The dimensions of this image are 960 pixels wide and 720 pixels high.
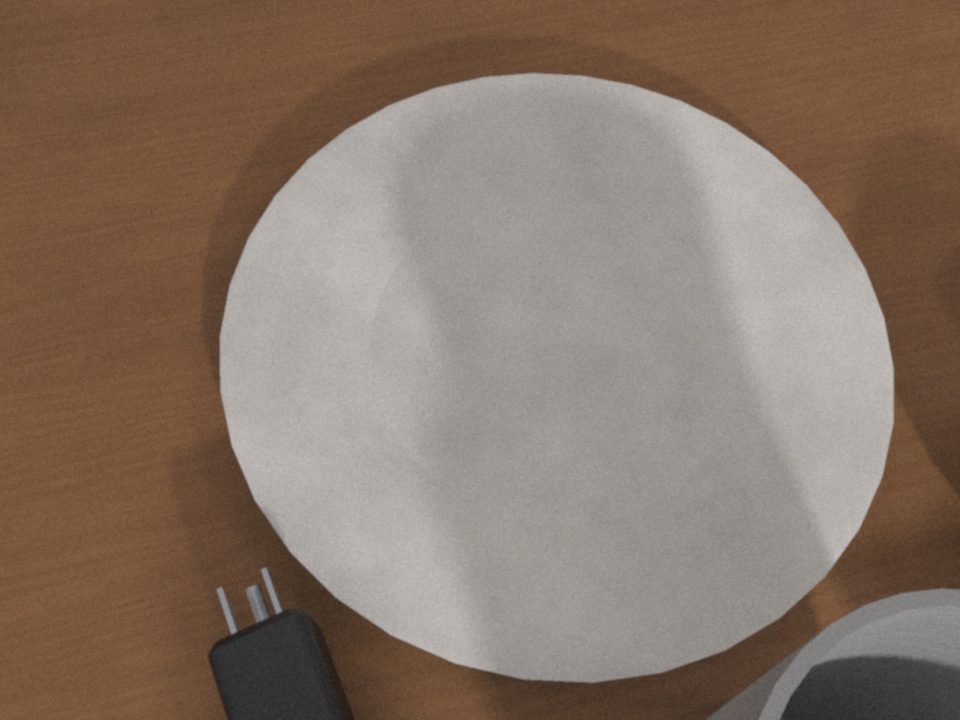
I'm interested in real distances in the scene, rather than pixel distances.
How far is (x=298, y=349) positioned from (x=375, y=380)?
0.028 meters

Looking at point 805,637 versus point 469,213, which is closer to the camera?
point 805,637

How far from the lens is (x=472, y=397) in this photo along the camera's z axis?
28.6 cm

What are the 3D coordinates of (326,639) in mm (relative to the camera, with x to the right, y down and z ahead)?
(-46, 84, 255)

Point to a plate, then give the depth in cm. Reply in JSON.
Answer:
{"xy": [556, 377], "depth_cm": 29.0}

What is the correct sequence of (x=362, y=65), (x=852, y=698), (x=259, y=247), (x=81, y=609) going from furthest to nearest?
(x=362, y=65) → (x=259, y=247) → (x=81, y=609) → (x=852, y=698)

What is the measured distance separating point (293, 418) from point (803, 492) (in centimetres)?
16.2

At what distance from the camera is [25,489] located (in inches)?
10.69

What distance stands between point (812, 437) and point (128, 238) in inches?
9.84

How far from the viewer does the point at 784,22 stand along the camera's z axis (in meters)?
0.371

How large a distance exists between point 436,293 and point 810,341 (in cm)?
13.0

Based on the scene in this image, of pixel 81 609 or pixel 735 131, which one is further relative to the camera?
pixel 735 131

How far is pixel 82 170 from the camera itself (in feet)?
1.067

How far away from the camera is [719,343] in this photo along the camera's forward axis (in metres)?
0.298

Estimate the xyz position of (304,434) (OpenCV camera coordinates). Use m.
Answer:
(-0.056, 0.024, 0.269)

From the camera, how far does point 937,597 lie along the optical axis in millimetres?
154

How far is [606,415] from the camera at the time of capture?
0.285 metres

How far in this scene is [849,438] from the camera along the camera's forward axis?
0.272 meters
